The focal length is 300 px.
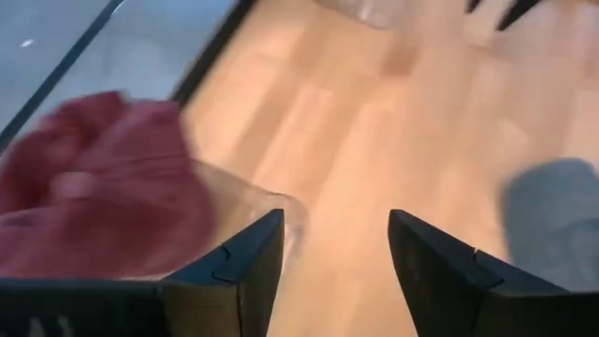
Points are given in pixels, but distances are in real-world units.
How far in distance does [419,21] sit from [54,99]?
1.955 feet

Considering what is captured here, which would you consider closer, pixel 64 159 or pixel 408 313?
pixel 64 159

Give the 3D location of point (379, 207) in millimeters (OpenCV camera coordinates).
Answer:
(102, 47, 401)

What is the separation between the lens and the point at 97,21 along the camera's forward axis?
1.687 feet

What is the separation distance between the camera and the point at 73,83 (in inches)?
18.59

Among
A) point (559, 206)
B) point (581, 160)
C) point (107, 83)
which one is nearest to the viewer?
point (559, 206)

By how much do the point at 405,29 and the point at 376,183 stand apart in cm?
27.4

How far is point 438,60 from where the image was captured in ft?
1.566

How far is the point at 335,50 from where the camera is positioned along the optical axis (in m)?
0.487

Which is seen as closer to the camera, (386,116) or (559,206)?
(559,206)

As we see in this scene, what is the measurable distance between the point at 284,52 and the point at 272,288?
0.457 metres

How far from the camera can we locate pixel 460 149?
42.8cm

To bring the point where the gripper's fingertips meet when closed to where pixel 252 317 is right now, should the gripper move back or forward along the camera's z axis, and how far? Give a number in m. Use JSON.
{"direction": "back", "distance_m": 0.036}

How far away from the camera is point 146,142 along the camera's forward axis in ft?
0.882

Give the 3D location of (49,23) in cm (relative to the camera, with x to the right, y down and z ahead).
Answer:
(-43.3, -25.3, 51.4)

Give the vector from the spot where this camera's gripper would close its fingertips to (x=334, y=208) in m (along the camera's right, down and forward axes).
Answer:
(0.033, 0.029, 0.291)

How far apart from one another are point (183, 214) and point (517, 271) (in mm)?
297

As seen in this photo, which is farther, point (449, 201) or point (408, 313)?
point (449, 201)

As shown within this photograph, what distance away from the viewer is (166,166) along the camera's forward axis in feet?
0.920

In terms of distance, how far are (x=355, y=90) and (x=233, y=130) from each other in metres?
0.193

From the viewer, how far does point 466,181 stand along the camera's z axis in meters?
0.412

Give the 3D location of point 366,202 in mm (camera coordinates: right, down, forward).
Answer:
(85, 41, 403)

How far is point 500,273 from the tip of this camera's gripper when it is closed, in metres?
0.058

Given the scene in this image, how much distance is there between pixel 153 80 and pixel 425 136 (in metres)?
0.418

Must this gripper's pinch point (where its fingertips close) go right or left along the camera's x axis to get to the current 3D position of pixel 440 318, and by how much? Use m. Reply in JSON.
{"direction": "right", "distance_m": 0.022}

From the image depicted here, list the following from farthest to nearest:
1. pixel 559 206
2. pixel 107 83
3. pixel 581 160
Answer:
pixel 107 83, pixel 581 160, pixel 559 206

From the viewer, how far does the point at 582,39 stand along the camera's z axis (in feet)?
1.592
